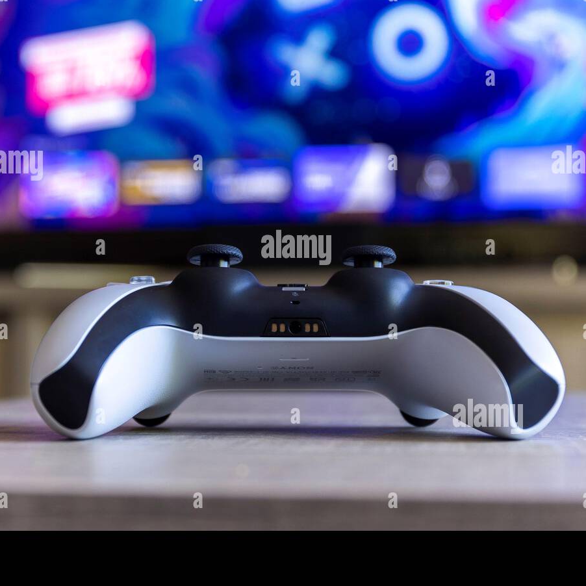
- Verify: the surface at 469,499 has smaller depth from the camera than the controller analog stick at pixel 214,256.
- yes
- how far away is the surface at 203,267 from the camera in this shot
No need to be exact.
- Somewhere near 40 centimetres.
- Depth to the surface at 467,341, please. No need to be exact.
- About 39 centimetres.
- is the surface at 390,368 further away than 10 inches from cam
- yes
